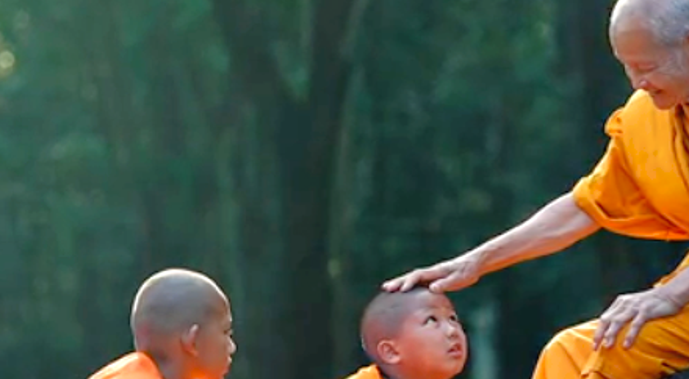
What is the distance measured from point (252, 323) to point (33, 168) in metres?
18.5

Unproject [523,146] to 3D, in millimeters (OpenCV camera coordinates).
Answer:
(2140, -514, 56929)

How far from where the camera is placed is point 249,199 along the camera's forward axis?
3406 centimetres

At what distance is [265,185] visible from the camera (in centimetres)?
3303

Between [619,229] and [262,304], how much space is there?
61.4 feet

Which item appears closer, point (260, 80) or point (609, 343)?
point (609, 343)

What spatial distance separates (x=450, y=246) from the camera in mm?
55149

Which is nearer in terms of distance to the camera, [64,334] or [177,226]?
[177,226]

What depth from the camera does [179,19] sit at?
44283 mm

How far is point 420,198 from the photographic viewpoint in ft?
181

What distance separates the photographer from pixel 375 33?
4500cm

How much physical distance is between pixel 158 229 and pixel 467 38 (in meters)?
8.67

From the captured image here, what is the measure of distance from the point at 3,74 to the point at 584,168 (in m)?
20.1

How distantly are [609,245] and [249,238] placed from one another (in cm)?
326

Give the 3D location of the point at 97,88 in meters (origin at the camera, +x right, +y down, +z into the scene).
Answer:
(-2.41, -0.99, 46.51)

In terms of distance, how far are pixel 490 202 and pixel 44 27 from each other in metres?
9.34

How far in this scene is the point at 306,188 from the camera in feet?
105

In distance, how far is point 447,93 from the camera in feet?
176

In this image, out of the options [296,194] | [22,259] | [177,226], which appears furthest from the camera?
[22,259]

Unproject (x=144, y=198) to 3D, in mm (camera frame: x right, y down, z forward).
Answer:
(-1900, 82, 45320)

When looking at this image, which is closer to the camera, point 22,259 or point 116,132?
point 116,132

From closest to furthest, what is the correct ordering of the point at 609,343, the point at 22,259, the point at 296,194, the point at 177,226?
1. the point at 609,343
2. the point at 296,194
3. the point at 177,226
4. the point at 22,259

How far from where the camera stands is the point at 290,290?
3202 cm
